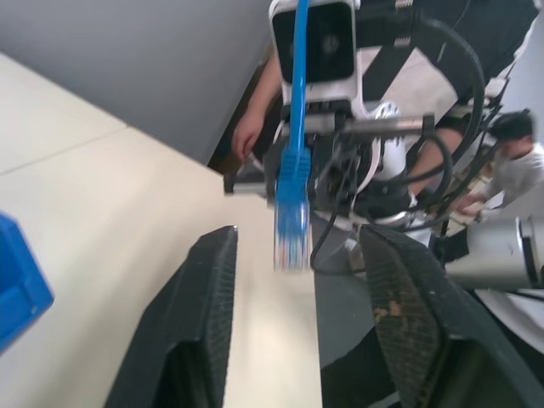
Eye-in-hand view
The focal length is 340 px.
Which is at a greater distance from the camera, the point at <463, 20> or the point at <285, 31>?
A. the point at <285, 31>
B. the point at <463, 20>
B
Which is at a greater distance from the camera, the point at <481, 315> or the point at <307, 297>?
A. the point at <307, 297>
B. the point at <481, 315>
A
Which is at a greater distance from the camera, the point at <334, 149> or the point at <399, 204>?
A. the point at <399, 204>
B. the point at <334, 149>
A
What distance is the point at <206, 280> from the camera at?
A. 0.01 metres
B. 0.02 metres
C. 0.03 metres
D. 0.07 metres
D
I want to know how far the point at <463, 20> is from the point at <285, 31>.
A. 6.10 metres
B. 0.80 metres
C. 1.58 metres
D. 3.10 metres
B
